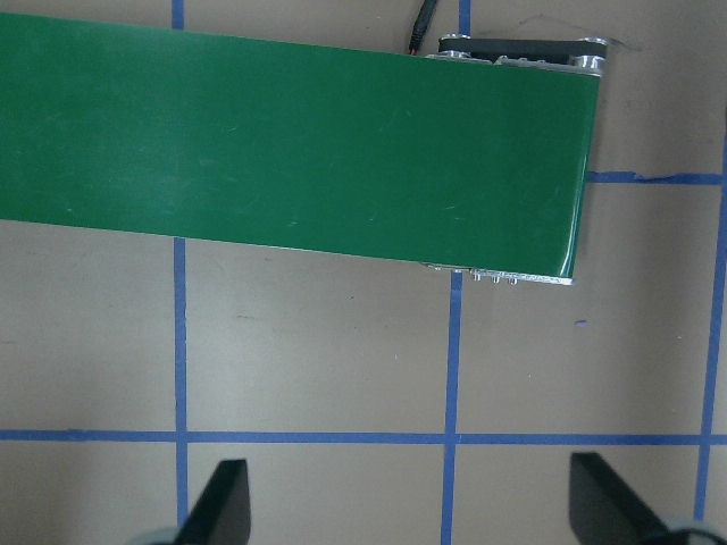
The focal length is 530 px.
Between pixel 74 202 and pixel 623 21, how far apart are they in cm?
47.4

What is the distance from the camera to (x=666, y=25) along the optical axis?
45.5cm

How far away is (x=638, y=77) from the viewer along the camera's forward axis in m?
0.46

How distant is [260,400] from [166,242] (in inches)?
6.50

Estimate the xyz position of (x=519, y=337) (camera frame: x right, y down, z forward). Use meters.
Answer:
(0.136, 0.063, 0.479)

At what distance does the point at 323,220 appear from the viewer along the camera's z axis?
1.287ft

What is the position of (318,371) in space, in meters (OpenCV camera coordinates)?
(-0.047, 0.094, 0.478)

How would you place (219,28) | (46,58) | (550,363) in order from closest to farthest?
(46,58) < (219,28) < (550,363)

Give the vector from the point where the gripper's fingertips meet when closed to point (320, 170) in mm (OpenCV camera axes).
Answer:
(-48, -133, 231)

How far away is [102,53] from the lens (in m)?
0.38

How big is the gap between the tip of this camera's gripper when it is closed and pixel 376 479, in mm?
357

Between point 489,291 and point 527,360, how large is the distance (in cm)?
7.4

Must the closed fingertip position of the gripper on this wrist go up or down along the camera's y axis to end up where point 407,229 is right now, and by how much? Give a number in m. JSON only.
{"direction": "up", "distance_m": 0.089}

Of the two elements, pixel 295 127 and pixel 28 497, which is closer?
pixel 295 127

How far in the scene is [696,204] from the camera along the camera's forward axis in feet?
1.54

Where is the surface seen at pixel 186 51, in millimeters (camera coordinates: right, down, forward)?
(-133, -158, 381)

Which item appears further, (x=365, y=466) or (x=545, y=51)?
(x=365, y=466)

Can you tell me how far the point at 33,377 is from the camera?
0.47m

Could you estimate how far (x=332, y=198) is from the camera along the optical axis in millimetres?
392

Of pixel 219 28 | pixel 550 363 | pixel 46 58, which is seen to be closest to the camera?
pixel 46 58

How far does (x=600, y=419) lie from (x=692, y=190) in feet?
0.74

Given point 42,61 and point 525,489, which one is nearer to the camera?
point 42,61

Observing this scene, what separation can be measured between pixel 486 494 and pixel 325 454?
0.513 ft

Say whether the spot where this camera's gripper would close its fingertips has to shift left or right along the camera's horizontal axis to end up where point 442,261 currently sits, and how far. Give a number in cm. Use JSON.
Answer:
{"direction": "right", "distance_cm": 4.4}

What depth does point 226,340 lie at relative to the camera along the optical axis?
473 millimetres

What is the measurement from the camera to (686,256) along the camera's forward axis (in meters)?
0.47

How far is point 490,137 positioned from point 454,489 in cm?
32.2
